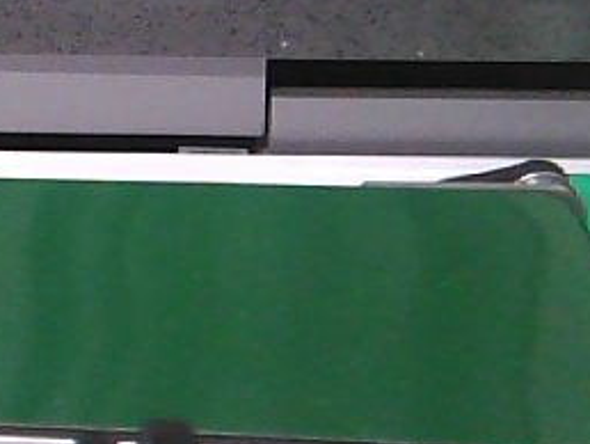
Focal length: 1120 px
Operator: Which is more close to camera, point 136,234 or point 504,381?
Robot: point 504,381
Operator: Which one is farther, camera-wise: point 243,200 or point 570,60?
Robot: point 570,60
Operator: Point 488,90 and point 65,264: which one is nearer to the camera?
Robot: point 65,264
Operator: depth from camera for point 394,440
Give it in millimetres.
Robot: 298
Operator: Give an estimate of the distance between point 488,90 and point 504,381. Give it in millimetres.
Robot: 324
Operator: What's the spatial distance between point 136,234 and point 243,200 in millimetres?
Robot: 46
